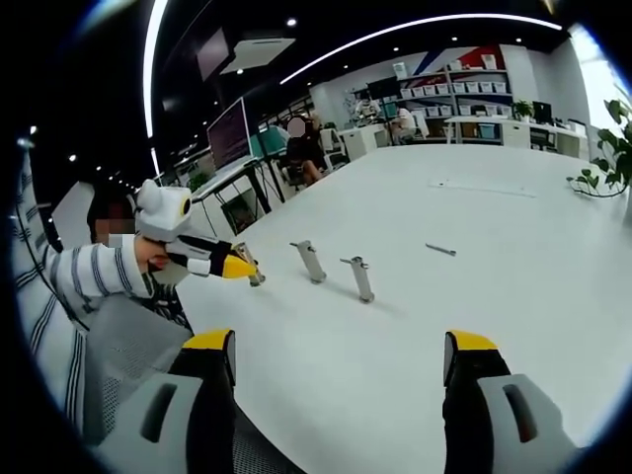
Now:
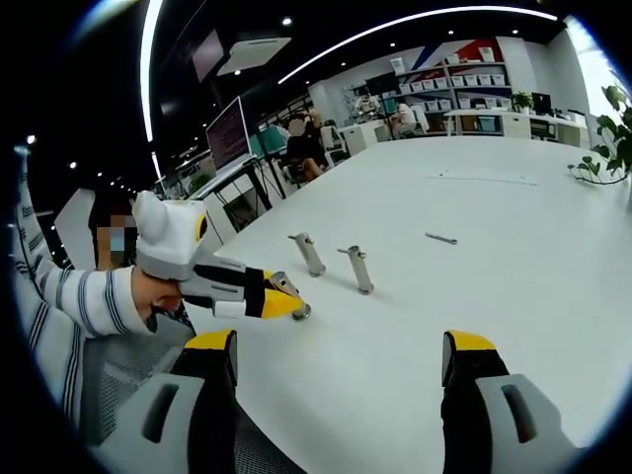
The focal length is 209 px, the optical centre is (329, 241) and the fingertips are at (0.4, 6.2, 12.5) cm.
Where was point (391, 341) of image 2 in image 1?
[391, 349]
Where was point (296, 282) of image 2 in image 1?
[298, 290]
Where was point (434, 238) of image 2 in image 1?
[433, 249]
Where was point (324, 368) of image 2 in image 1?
[324, 374]
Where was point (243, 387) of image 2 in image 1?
[242, 389]
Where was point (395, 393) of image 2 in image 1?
[395, 398]
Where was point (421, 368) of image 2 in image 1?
[420, 375]
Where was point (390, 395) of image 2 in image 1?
[390, 400]
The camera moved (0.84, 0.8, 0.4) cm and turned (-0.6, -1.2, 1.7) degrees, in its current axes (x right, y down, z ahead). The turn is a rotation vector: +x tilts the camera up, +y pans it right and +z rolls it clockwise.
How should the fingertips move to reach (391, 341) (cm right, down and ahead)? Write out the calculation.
In image 1: (391, 349)
Lens distortion: too large to triangulate
Estimated depth ≈ 18.1 cm
Right of the camera ≈ 6.1 cm
Down from the camera ≈ 9.8 cm
From the fingertips = (right, down, depth) - fingertips = (6.1, 9.8, 18.1) - (0.4, 6.2, 12.5) = (5.7, 3.6, 5.6) cm
Between the fingers? no
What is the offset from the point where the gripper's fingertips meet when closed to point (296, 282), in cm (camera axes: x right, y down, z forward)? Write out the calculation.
In image 1: (298, 290)
Lens distortion: small
Without the rotation = (298, 290) rotated by (0.6, 1.2, -1.7) degrees = (304, 288)
Shift in x = 304 - 296 = 8 px, too small to triangulate
Estimated depth ≈ 30.7 cm
Right of the camera ≈ -4.8 cm
Down from the camera ≈ 6.3 cm
From the fingertips = (right, down, depth) - fingertips = (-4.8, 6.3, 30.7) - (0.4, 6.2, 12.5) = (-5.2, 0.1, 18.2) cm
Between the fingers? no
